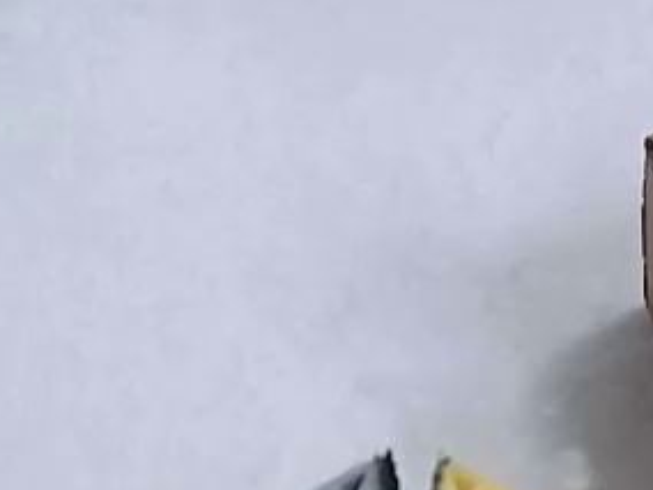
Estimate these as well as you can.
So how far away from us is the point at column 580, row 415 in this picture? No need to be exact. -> Roughly 9 inches
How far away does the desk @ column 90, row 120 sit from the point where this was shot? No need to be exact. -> Roughly 13 inches
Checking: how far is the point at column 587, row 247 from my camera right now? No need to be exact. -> Roughly 10 inches
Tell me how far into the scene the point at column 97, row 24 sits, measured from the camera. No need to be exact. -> Roughly 14 inches
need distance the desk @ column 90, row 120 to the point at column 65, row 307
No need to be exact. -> Roughly 3 inches
